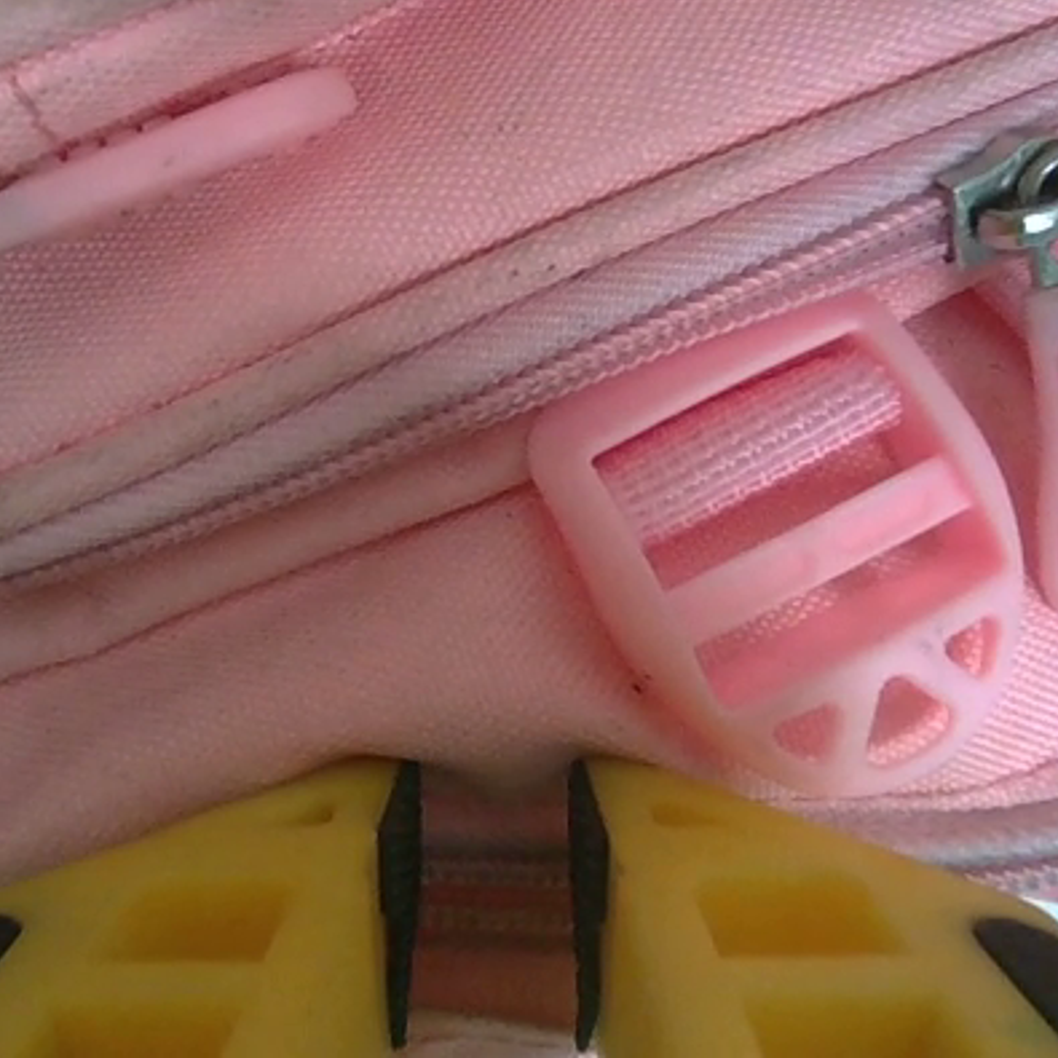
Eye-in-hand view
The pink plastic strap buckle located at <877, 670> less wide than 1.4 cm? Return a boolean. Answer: false
